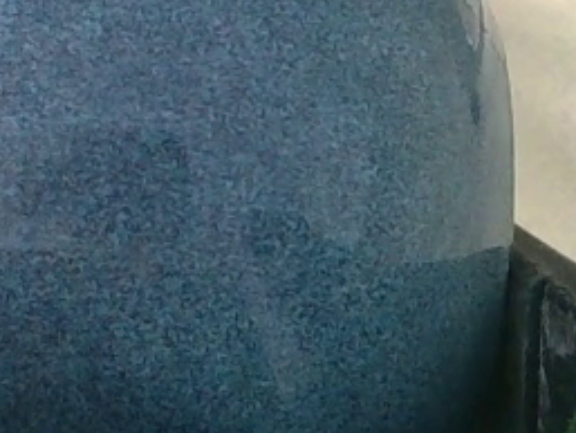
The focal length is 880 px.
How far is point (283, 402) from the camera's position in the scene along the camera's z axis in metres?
0.087

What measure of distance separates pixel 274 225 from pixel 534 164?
0.245 metres

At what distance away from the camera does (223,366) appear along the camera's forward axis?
8.3 cm

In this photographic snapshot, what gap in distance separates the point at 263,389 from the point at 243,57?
31 mm

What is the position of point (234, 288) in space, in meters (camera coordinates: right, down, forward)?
(-0.005, 0.006, 0.083)

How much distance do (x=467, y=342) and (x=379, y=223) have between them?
0.019 metres

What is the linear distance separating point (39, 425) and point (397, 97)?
0.150 feet

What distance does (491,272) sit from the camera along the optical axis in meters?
0.101

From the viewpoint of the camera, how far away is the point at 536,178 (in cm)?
31.1

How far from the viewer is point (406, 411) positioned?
95 mm

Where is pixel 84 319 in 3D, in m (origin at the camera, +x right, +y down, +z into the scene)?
(-0.018, 0.009, 0.078)

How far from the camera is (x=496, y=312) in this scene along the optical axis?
10.2 cm

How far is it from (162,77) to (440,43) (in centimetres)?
3.1

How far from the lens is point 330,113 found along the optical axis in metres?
0.085

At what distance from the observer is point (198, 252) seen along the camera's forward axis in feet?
0.266

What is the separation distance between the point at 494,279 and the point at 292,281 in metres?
0.028

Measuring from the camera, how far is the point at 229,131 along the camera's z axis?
8.1cm

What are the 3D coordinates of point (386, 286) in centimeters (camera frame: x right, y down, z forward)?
(1.0, 0.7, 8.9)
